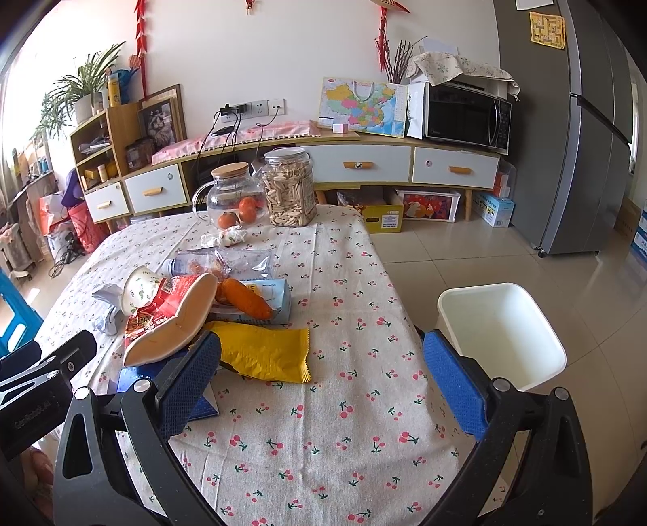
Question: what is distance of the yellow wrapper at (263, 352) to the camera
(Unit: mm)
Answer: 241mm

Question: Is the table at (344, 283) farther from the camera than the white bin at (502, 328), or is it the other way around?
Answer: the white bin

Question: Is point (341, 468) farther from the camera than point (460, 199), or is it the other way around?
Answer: point (460, 199)

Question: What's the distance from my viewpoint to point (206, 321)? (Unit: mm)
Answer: 291mm

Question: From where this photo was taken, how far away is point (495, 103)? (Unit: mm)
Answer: 721mm

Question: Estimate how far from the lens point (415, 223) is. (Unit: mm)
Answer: 1146mm

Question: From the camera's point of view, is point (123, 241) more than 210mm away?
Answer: yep

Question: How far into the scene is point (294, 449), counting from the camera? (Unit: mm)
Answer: 178mm

